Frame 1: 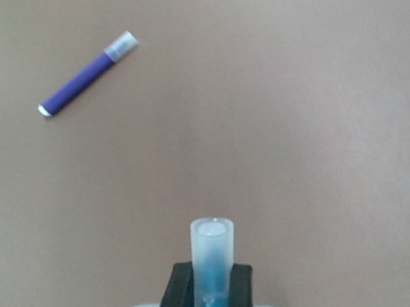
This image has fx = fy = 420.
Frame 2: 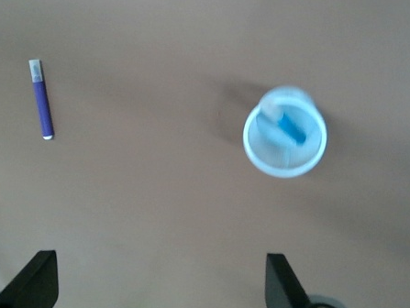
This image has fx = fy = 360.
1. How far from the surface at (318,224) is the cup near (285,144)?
13.3 centimeters.
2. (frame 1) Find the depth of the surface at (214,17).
44.9 centimeters.
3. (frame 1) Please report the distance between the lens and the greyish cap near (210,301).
15.4 centimeters.
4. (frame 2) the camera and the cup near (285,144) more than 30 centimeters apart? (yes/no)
Yes.
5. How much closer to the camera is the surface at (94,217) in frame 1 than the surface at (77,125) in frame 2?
16.4 centimeters.
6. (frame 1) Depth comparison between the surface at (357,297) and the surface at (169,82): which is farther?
The surface at (169,82).
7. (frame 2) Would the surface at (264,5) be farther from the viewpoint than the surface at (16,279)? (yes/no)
Yes.
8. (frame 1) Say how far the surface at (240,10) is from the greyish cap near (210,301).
35.1 centimeters.
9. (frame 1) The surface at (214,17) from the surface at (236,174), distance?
18.6 centimeters.
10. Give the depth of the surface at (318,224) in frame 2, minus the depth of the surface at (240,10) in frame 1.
8.8 centimeters.
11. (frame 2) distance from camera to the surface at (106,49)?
51.3 centimeters.
